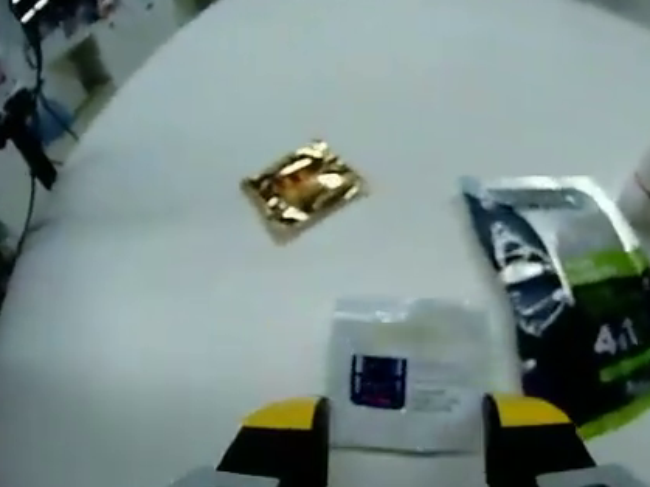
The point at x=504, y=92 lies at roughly 25 cm from the camera.
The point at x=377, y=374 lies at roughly 13 cm from the camera.
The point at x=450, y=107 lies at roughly 24 cm from the camera.
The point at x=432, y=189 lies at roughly 19 cm from the camera.
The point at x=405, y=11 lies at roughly 41 cm from the camera.
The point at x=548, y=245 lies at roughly 15 cm from the camera.
